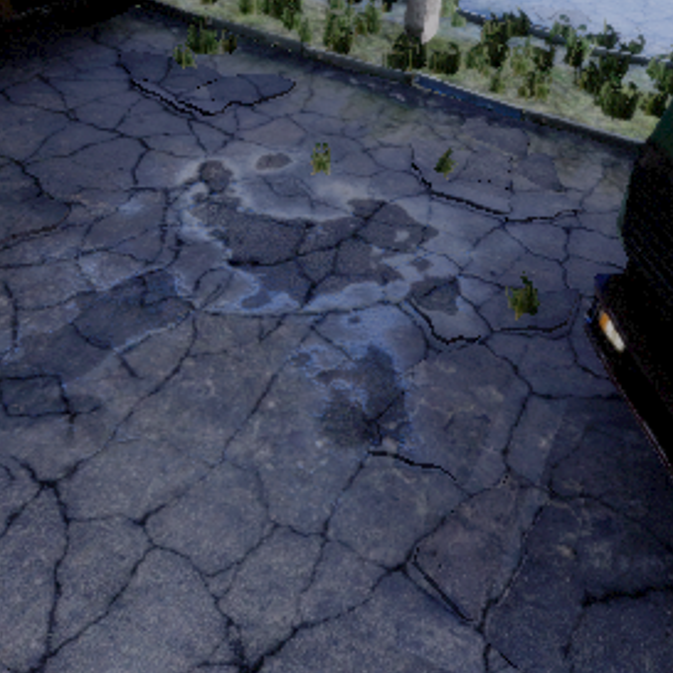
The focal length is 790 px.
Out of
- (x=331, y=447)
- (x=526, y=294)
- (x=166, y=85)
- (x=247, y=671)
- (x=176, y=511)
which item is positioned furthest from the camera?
(x=166, y=85)

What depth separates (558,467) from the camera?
16.8 ft

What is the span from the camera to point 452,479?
5.05 meters

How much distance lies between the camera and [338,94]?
30.0ft

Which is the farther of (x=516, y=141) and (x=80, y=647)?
(x=516, y=141)

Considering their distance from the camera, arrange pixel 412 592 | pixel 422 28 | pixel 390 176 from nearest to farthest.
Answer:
pixel 412 592 → pixel 390 176 → pixel 422 28

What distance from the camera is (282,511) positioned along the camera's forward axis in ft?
15.9

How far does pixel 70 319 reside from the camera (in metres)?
5.98

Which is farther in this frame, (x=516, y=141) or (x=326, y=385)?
(x=516, y=141)

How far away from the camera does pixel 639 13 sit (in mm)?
12749

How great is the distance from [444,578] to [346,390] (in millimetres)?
1526

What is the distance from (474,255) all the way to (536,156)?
202 centimetres

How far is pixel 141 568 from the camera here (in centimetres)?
458

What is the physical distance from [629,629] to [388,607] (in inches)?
50.2

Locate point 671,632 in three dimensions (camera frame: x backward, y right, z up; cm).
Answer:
(-425, 179, -153)

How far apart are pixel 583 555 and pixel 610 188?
4543 millimetres

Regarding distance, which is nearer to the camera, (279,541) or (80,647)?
(80,647)

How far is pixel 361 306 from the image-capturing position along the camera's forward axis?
6243 mm

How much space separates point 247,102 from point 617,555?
6205 millimetres

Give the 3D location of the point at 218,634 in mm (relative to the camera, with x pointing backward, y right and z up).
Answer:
(-4320, -534, -1416)

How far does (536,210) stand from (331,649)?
181 inches

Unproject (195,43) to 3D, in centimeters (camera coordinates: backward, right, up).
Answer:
(-965, -171, 366)

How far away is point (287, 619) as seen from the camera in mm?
4379
